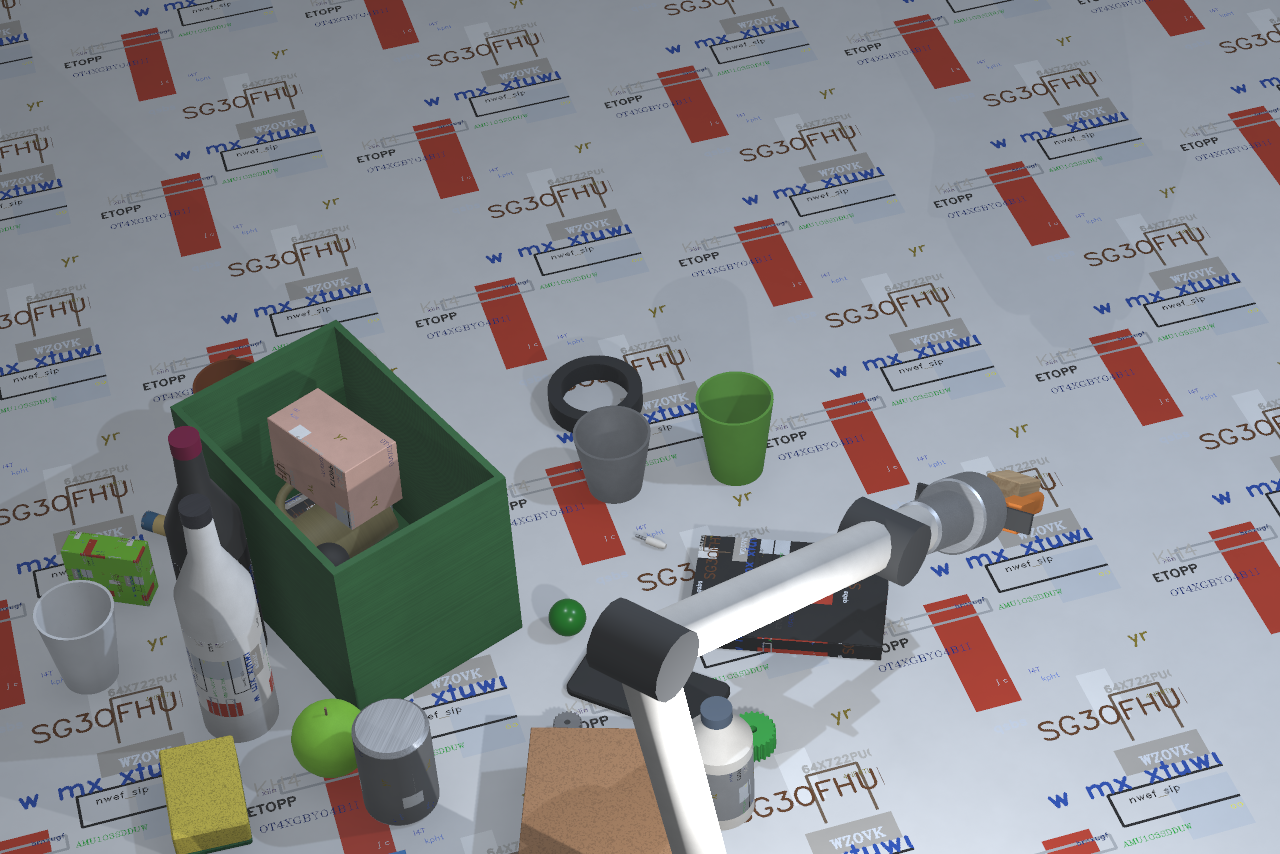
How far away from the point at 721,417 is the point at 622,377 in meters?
0.152

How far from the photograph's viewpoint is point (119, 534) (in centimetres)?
298.4

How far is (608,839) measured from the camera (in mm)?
2591

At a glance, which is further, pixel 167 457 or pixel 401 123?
pixel 401 123

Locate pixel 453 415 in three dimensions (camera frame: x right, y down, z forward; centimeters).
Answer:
(-20.7, -1.3, 309.2)

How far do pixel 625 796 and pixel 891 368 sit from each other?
70.3 centimetres

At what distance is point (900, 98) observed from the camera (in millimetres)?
3459

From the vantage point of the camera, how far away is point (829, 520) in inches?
116.18

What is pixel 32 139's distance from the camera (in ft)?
11.419

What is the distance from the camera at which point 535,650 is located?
284.0cm

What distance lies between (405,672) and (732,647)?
0.331 meters

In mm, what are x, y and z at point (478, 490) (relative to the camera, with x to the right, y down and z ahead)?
(-156, 61, 2698)

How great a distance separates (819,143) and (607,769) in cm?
103.9

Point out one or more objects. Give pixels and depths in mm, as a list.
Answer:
- box (112, 565): 2872 mm
- ball (567, 617): 2825 mm

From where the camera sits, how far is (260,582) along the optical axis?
2.832 m

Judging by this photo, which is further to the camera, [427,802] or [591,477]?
[591,477]

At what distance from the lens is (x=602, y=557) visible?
2928 mm
